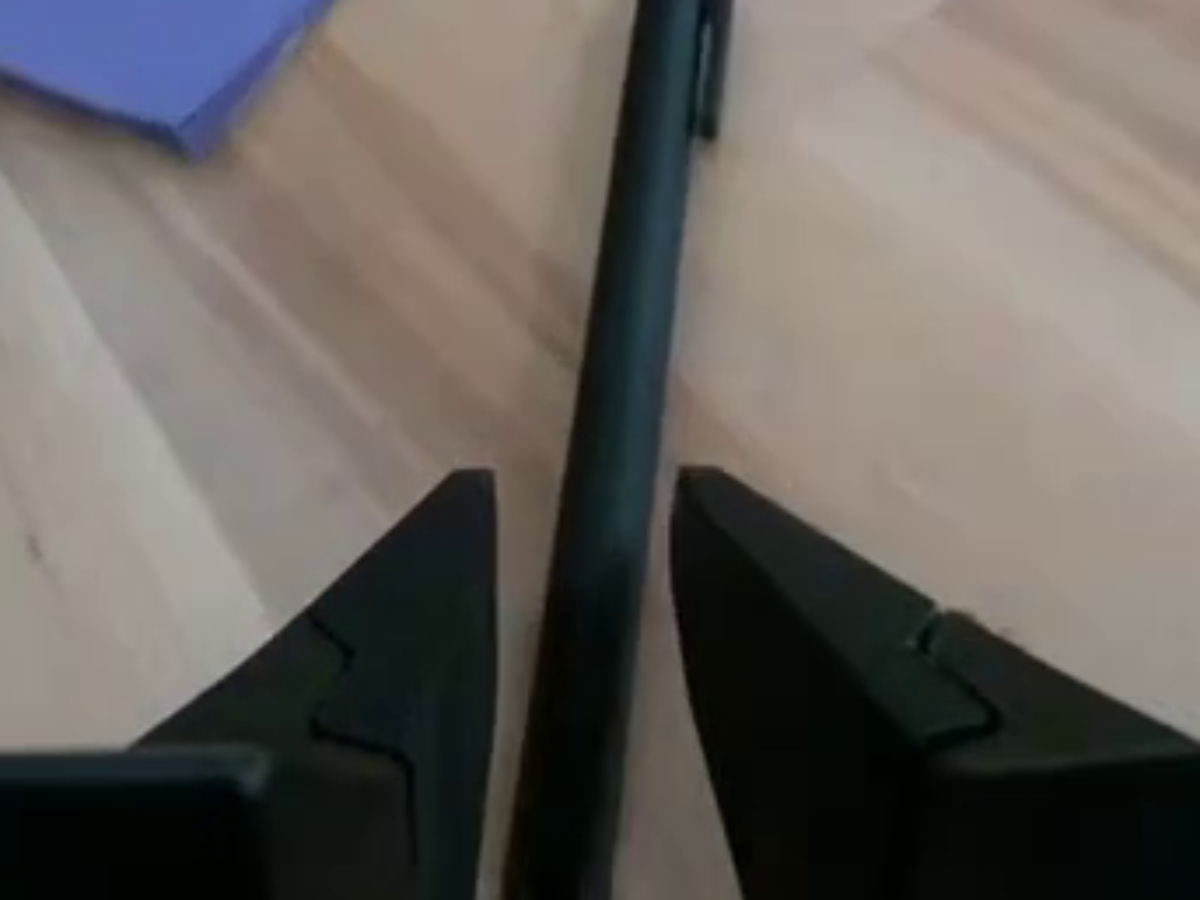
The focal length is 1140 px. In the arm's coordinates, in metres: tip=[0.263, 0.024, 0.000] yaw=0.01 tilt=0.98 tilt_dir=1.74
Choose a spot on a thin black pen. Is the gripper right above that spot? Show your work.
Thin black pen: at (613, 372)
Spot straight below the gripper: (616, 549)
Error right in the image ≈ 0.000 m
Error up in the image ≈ 0.021 m
Image right, in the arm's axes = (cos(yaw), sin(yaw)) = (cos(0.01), sin(0.01)) = (1.000, 0.010)
Image up, in the arm's axes = (-sin(yaw), cos(yaw)) = (-0.010, 1.000)
Move = error right · image right + error up · image up = 0.000 · (1.000, 0.010) + 0.021 · (-0.010, 1.000) = (0.000, 0.021) m
New position = tip + move = (0.263, 0.024) + (0.000, 0.021) = (0.263, 0.045) m
Distance to move = √(0.000² + 0.021²) = 0.021 m
Lined up (within 0.02 m)? 0.021 ≥ 0.02, so no
